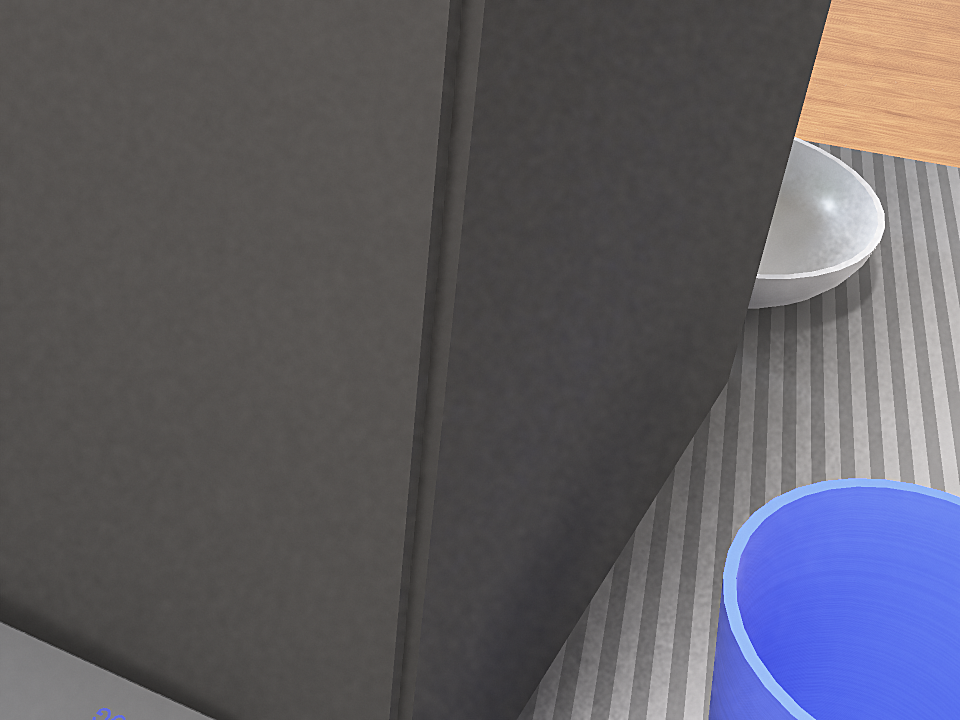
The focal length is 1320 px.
Input: which is deeper the surface at column 31, row 430 or the surface at column 945, row 325
Output: surface at column 945, row 325
Input: farther from camera: the surface at column 316, row 163 than the surface at column 508, row 360?
Output: nope
Input: how far the surface at column 508, row 360 from the surface at column 241, row 566
Report lengths in centimeters. Leave out the unit.
Output: 7.4
Input: What is the distance between the camera and the surface at column 241, row 566 in centimeters? Leave out the unit.
Output: 27.8
